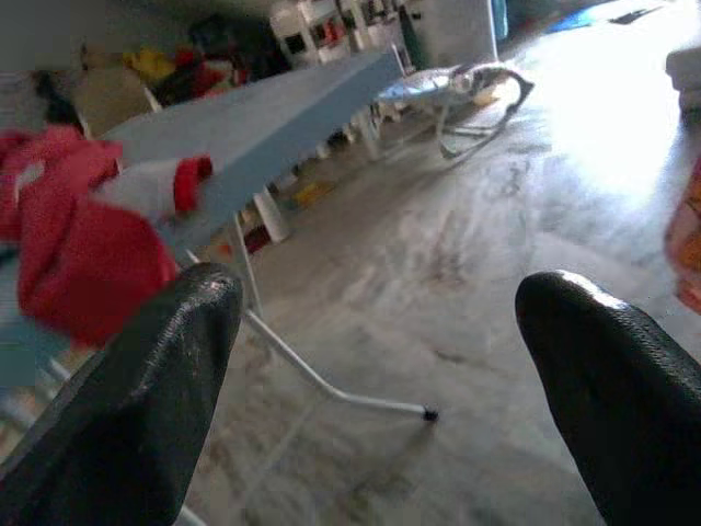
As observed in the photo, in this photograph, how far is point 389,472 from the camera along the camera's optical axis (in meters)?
0.901

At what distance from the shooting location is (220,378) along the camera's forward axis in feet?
0.294

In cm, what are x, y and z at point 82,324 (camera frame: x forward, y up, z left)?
(33.0, -4.4, 20.2)

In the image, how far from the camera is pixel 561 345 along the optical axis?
85 millimetres

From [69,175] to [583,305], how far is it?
0.506 meters

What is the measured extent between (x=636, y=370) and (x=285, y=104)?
553 mm

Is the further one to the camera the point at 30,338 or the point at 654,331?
the point at 30,338

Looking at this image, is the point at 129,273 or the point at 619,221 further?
the point at 619,221

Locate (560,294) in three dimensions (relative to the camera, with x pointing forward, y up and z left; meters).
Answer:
(0.087, -0.006, -0.041)

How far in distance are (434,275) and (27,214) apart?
109.1 cm

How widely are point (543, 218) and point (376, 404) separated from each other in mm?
747

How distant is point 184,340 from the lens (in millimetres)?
70

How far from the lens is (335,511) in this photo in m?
0.886

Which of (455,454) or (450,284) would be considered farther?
(450,284)

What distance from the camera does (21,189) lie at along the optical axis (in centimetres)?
41.5

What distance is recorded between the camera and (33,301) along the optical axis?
31.0 cm

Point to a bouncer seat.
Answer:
[460,88]

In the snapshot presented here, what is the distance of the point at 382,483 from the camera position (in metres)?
0.889

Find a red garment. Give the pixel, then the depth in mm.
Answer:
(77, 240), 331 mm

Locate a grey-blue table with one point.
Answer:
(285, 103)
